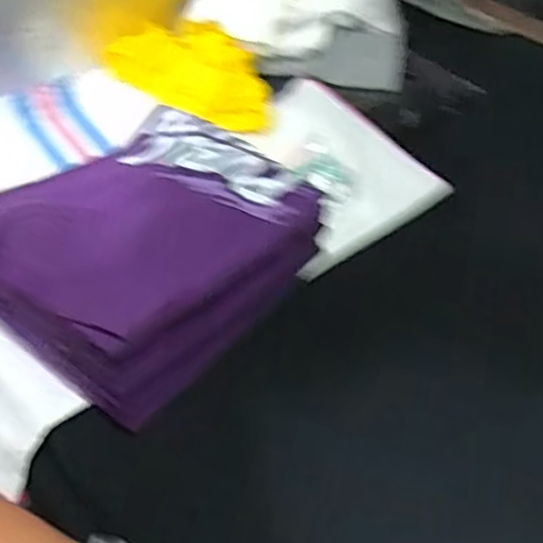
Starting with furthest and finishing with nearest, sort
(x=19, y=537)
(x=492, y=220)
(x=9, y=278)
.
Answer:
(x=492, y=220)
(x=9, y=278)
(x=19, y=537)

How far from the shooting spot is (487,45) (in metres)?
1.054

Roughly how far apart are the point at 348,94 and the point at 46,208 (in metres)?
0.494

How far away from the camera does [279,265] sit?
0.765 metres

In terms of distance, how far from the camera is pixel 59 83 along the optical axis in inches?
38.96

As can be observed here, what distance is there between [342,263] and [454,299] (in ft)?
0.574

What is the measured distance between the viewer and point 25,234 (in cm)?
69.7

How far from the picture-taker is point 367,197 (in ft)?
2.927

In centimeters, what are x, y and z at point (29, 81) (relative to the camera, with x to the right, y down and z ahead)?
(-35.4, -27.9, 97.2)

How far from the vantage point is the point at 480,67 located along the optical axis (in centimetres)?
101.9

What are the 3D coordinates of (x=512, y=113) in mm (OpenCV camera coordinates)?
(361, -237, 965)

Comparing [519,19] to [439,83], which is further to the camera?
[519,19]

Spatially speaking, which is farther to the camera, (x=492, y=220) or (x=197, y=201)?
(x=492, y=220)

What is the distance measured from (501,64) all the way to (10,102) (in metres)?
0.748

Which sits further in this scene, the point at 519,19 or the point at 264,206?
the point at 519,19

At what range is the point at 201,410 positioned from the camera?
2.922 ft

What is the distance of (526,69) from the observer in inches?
38.94

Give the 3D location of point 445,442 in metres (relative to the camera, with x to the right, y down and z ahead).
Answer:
(0.227, 0.223, 0.869)

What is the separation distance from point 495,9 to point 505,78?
32.7cm

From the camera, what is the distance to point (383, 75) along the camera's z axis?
39.46 inches

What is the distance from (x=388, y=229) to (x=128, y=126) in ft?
1.491

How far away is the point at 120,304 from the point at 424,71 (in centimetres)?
65.6

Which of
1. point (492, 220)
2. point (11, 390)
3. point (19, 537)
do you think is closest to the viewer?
point (19, 537)
